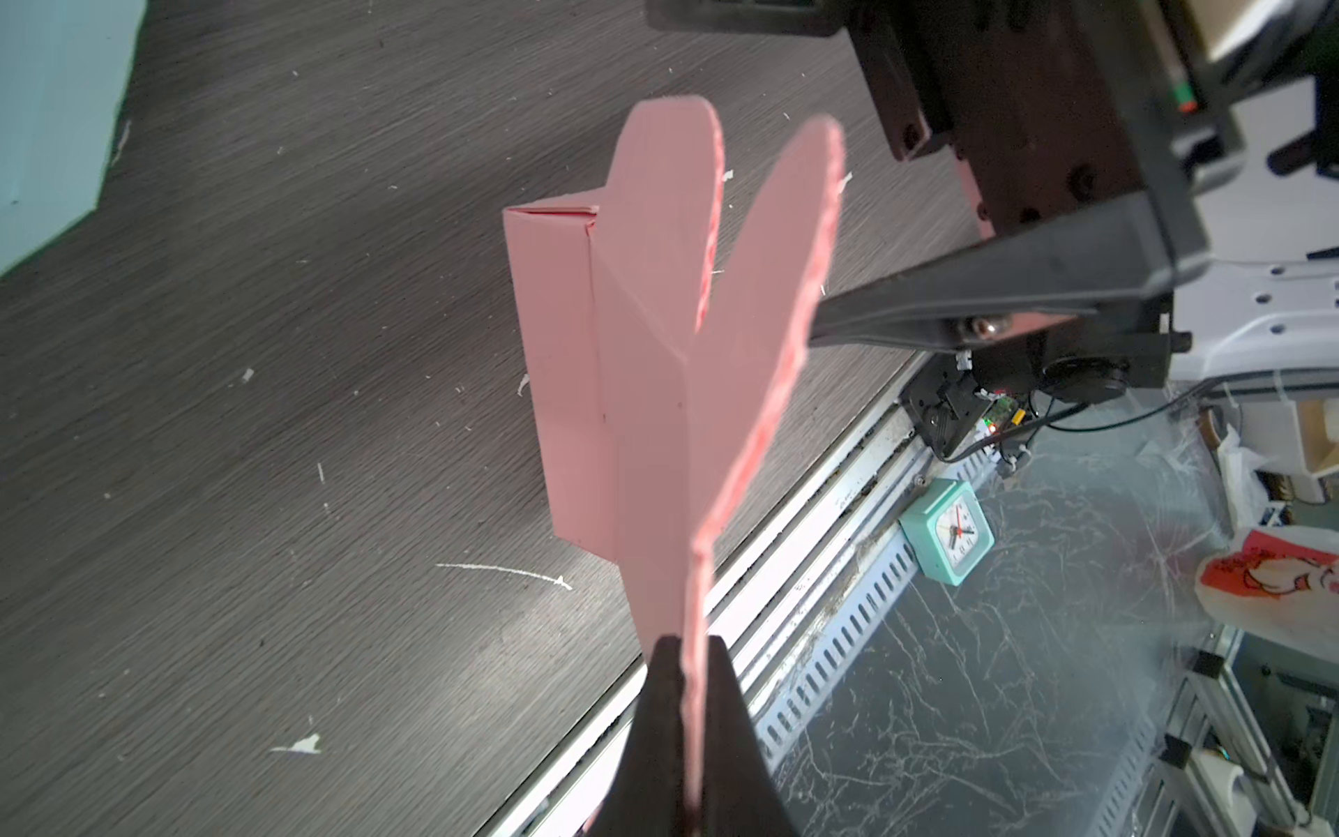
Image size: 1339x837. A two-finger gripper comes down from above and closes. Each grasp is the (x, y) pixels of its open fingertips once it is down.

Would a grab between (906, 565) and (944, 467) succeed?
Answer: Yes

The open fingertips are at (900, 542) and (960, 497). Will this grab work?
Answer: Yes

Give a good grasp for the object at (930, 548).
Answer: [[930, 585], [946, 474]]

